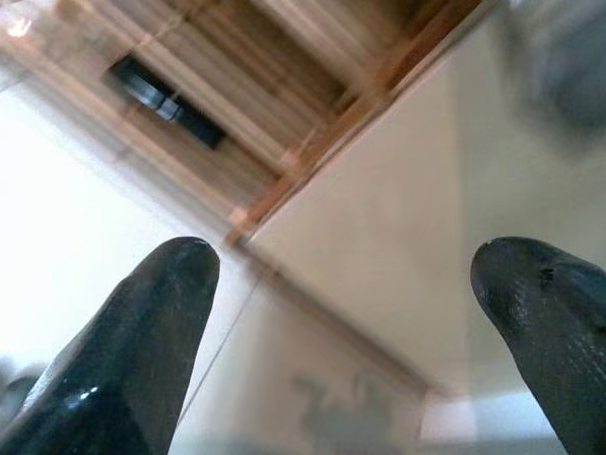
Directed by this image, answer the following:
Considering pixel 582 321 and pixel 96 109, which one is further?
pixel 96 109

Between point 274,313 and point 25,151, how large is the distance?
519mm

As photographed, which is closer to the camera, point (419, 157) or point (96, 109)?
point (419, 157)

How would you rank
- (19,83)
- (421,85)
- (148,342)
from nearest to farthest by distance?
(148,342), (421,85), (19,83)

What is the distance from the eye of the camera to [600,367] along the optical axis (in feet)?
0.200

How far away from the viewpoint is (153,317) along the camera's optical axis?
0.068 meters

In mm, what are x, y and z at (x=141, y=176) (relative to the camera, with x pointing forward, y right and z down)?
(762, -300, -95)

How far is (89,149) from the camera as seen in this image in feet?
2.420

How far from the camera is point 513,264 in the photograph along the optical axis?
0.085m

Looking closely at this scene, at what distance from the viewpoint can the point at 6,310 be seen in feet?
1.909

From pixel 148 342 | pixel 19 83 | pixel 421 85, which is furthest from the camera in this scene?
pixel 19 83

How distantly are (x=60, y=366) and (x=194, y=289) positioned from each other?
3.1cm

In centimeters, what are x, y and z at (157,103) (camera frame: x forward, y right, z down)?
(76.1, -27.0, -23.2)

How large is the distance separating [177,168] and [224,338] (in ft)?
1.105

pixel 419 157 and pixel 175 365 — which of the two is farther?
pixel 419 157

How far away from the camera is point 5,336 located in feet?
1.861

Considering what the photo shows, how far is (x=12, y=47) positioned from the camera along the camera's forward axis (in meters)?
0.730

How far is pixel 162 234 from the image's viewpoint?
2.440 feet

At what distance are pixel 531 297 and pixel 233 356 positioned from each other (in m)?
0.721

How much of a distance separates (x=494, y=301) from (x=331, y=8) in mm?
460

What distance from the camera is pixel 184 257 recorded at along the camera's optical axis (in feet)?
0.279

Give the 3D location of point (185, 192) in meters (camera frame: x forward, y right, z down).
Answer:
(0.787, -0.226, -0.067)

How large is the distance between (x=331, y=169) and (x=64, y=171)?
473mm
